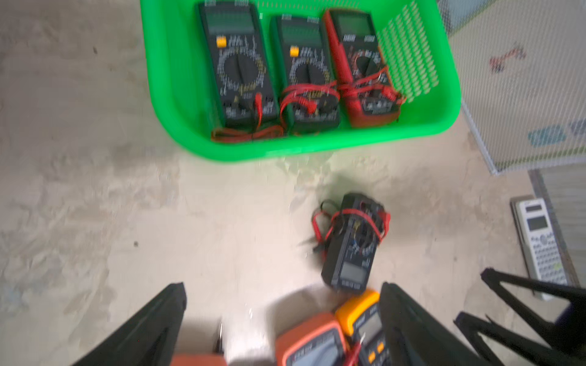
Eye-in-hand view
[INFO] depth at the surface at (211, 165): 27 cm
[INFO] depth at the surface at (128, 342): 6 cm
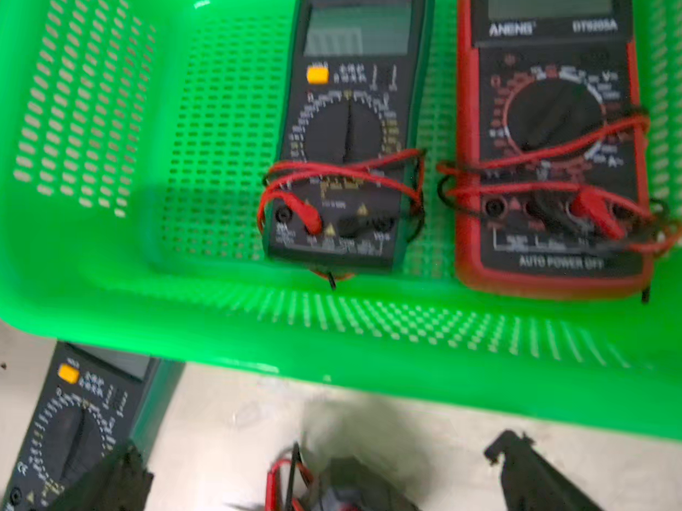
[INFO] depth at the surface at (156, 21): 27 cm
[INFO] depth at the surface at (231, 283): 23 cm
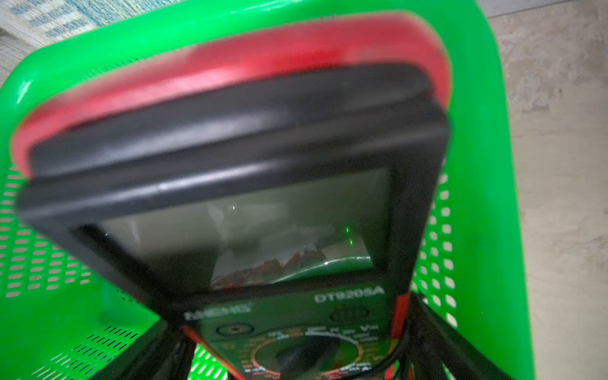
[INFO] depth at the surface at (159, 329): 7 cm
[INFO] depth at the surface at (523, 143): 16 cm
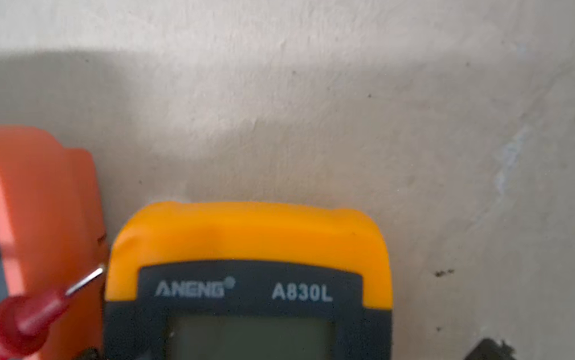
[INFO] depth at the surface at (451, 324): 12 cm
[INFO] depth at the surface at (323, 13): 11 cm
